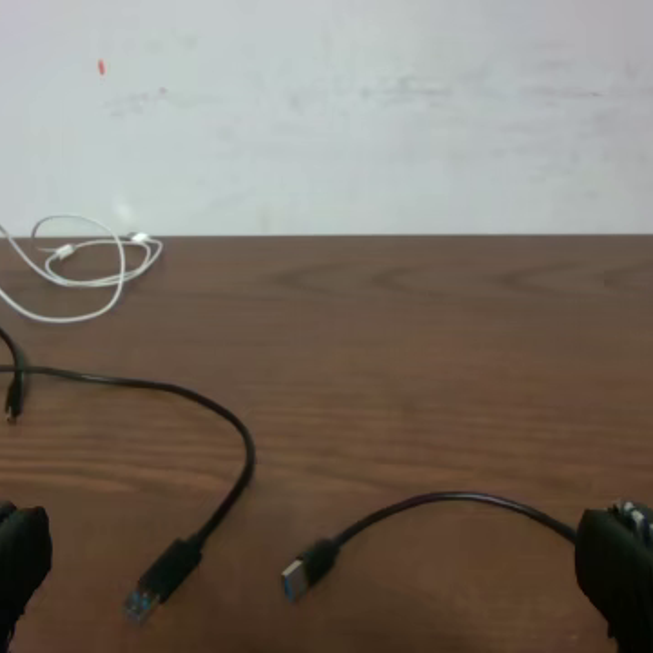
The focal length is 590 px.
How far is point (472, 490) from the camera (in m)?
0.318
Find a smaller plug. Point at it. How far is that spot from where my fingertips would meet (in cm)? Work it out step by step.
Where the fingertips would meet: at (311, 536), depth ≈ 9.5 cm
Smaller plug: at (311, 565), depth ≈ 27.1 cm
Ahead = object depth - fingertip depth = 27.1 - 9.5 = 17.6 cm
Right of the fingertips ≈ -0.2 cm
Down from the fingertips ≈ 7.5 cm
Straight-line distance = √(ahead² + right² + down²) = √(17.6² + (-0.2)² + 7.5²) = 19.1 cm
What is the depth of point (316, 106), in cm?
55.1
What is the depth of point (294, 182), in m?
0.587
